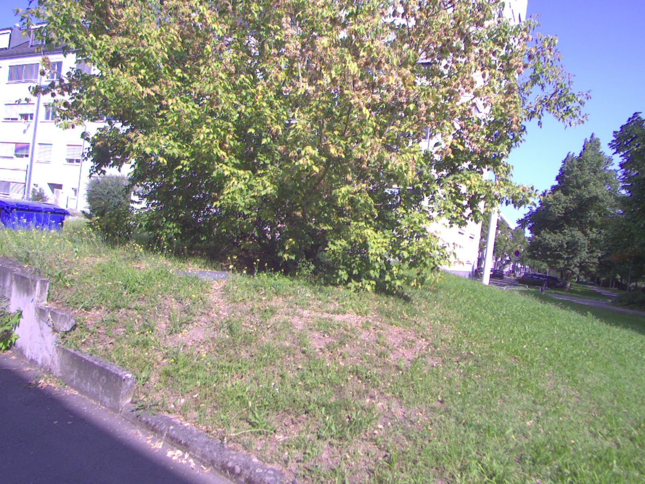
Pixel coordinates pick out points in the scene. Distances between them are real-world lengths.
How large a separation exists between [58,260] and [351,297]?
393 cm

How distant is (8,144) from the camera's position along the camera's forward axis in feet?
111

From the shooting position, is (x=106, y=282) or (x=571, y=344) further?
(x=571, y=344)

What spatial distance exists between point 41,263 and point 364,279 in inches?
196

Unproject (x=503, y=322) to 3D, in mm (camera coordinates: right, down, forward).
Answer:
(2925, 1241, 6273)

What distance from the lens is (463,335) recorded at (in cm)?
515

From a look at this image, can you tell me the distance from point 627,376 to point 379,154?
408 centimetres

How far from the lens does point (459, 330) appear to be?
5.36 metres

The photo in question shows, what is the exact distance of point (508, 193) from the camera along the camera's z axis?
6.48m

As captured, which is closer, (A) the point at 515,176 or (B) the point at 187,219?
(B) the point at 187,219

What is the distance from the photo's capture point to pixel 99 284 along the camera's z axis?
15.1 feet

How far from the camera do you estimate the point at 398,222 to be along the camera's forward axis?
754 centimetres

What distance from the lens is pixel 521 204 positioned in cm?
637

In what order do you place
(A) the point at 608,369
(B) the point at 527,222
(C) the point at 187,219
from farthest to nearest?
(B) the point at 527,222
(C) the point at 187,219
(A) the point at 608,369

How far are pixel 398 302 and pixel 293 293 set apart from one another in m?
1.74

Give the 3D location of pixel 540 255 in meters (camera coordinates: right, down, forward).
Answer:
(18.30, 1.08, 32.57)

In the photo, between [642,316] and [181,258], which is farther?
[642,316]

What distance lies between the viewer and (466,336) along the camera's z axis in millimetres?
5103

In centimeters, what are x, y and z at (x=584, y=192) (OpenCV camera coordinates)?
(2092, -383, 3102)

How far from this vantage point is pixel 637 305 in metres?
21.7

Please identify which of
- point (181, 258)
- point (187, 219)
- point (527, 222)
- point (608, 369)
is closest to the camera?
point (608, 369)

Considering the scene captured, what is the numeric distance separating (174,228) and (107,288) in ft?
7.13

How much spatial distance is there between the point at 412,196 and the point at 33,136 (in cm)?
3541
